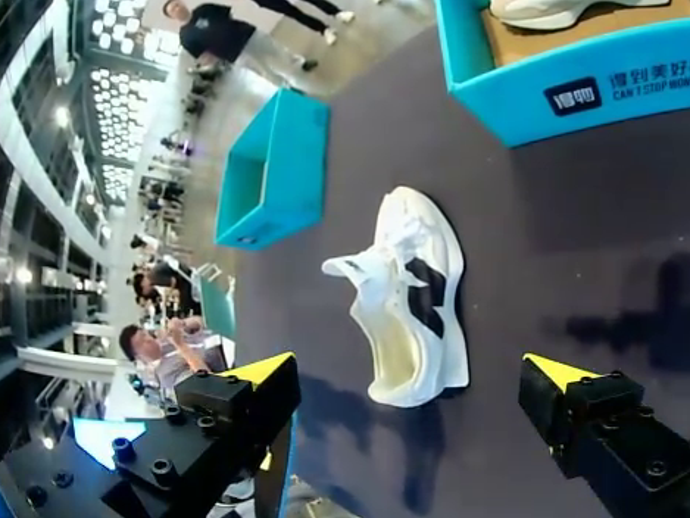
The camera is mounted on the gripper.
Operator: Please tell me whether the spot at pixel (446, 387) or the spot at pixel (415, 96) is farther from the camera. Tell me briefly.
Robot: Looks like the spot at pixel (415, 96).
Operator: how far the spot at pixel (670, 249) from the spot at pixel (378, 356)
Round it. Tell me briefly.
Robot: Around 14 inches, point to point.
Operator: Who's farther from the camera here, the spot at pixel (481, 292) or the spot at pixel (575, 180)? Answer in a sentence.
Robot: The spot at pixel (481, 292) is the more distant one.
